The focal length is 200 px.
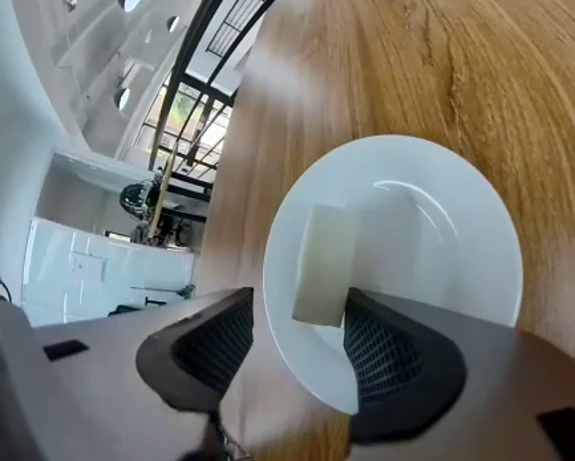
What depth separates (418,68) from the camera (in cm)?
9.1

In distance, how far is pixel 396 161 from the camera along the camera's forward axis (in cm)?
9.9

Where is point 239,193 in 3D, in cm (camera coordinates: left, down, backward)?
(6.4, -4.9, -26.0)

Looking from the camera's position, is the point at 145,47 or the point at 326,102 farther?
the point at 145,47

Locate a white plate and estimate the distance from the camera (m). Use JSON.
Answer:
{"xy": [440, 258], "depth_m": 0.081}

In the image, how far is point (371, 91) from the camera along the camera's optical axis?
12.0 centimetres

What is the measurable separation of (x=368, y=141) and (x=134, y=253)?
3.250m

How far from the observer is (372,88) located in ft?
0.390

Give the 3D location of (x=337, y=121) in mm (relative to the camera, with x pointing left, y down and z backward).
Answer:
(-41, -87, -143)

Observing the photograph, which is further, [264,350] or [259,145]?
[259,145]

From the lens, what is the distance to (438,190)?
82 millimetres

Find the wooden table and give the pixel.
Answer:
(534, 60)

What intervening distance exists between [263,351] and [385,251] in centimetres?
14.3

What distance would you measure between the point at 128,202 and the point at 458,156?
256.6 cm

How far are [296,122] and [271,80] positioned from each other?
143mm

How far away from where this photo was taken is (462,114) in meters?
0.074

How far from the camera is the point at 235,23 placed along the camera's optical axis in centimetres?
416.6

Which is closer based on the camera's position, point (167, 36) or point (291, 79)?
point (291, 79)

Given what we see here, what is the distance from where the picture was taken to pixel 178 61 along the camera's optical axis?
823 millimetres
